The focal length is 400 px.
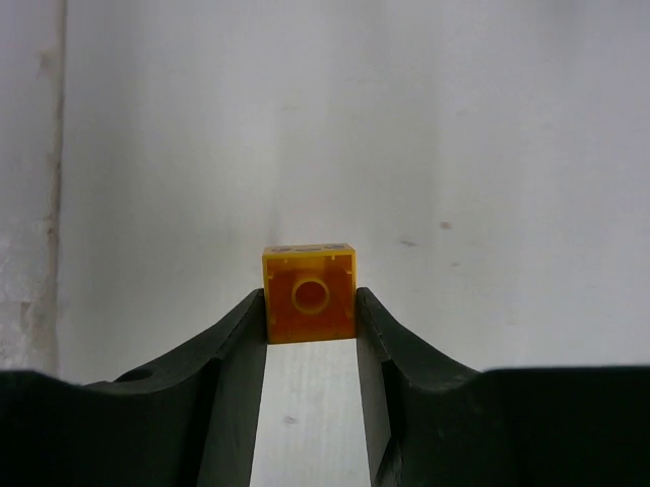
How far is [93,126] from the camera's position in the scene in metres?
0.192

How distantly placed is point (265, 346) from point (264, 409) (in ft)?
0.315

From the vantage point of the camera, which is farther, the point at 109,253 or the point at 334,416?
the point at 334,416

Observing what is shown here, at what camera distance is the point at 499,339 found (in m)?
0.254

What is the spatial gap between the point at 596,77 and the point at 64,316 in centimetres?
35.4

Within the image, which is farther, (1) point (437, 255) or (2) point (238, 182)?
(1) point (437, 255)

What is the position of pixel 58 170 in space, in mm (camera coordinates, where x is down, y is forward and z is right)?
(-36, 188, -127)

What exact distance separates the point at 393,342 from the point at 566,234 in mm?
228

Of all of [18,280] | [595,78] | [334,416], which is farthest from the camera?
[595,78]

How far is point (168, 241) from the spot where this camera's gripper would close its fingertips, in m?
0.094

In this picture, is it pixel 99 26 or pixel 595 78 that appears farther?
pixel 595 78

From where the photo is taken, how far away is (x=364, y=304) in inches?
4.90

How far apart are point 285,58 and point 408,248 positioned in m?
0.126

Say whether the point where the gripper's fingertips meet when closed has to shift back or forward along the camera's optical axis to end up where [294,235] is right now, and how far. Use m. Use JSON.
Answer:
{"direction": "forward", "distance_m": 0.070}

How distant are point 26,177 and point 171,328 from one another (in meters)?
0.096

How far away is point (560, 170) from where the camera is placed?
0.265m

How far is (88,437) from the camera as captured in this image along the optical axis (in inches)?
1.69

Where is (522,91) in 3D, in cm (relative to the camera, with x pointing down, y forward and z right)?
(-10.0, 25.7, 12.6)

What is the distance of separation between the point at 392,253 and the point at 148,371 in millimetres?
175

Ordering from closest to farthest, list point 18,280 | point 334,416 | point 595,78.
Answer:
point 18,280
point 334,416
point 595,78

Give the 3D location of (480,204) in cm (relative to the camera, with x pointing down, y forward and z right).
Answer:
(-2.6, 24.9, 9.6)

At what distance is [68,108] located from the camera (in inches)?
7.45

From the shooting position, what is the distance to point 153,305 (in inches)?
7.88

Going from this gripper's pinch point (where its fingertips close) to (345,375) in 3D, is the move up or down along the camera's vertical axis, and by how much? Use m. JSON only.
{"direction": "down", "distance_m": 0.054}

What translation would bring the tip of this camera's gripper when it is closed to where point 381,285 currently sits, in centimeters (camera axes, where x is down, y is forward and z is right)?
(0.3, 8.3, 3.7)

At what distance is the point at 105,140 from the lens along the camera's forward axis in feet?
0.635

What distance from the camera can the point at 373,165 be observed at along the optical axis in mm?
230
